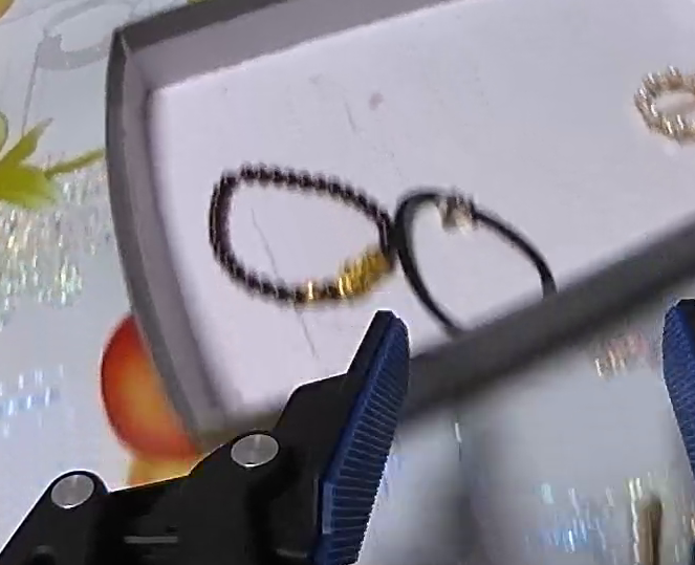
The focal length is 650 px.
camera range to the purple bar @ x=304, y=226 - No purple bar in view
the point at x=654, y=111 z-depth - 233 millimeters
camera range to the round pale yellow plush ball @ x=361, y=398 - Not in the image
the point at x=123, y=406 distance from lens - 187 millimeters
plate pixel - Not in the image
distant one of the shallow grey tray @ x=142, y=144, the point at x=176, y=290 - The shallow grey tray @ x=142, y=144
